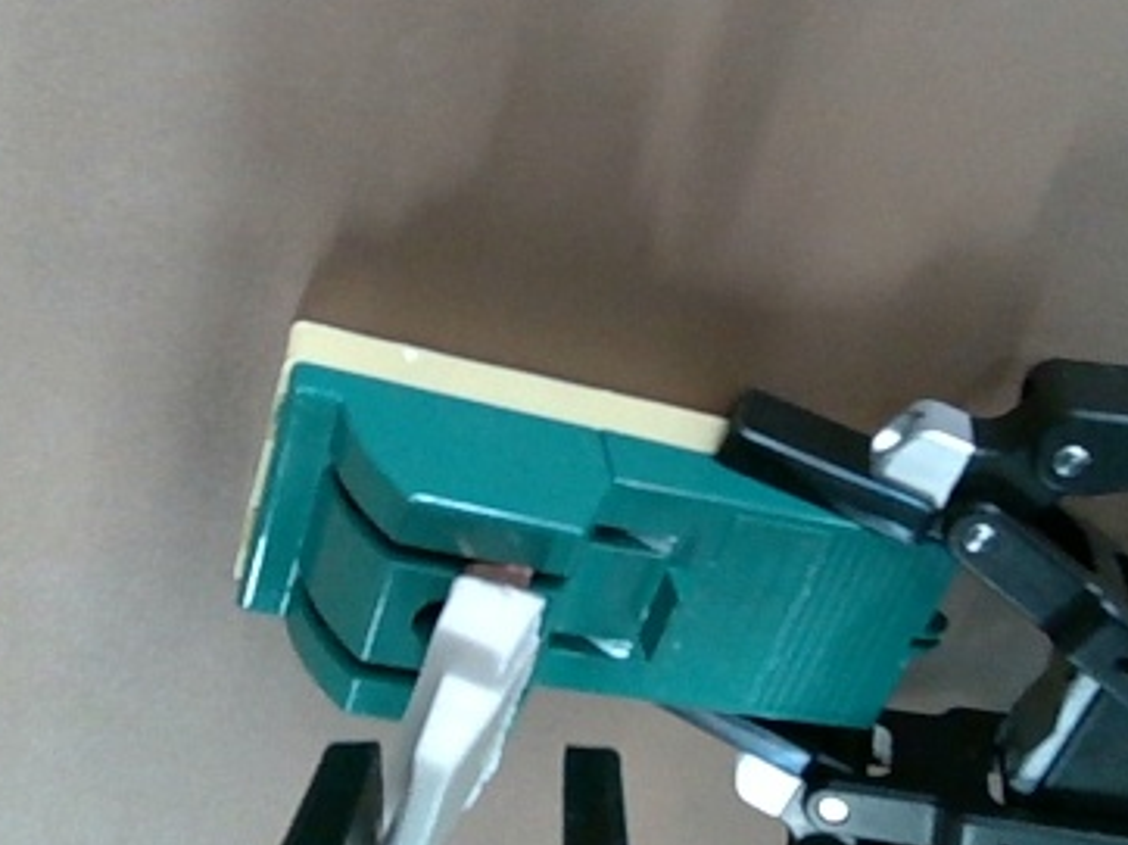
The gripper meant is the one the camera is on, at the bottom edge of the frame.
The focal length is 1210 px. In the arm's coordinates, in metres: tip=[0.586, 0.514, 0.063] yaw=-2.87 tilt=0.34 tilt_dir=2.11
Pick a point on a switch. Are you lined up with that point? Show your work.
Switch: pixel (584, 550)
Where the gripper would land: (479, 817)
Gap right in the image ≈ 0.019 m
Gap up in the image ≈ 0.020 m
Image right, in the arm's axes = (cos(yaw), sin(yaw)) = (cos(-2.87), sin(-2.87)) = (-0.963, -0.268)
Image up, in the arm's axes = (-sin(yaw), cos(yaw)) = (0.268, -0.963)
Move = gap right × image right + gap up × image up = 0.019 × (-0.963, -0.268) + 0.020 × (0.268, -0.963) = (-0.013, -0.024) m
New position = tip + move = (0.586, 0.514) + (-0.013, -0.024) = (0.573, 0.490) m
Length of the move = √((-0.013)² + (-0.024)²) = 0.027 m
Lined up (within 0.02 m)? 0.027 ≥ 0.02, so no
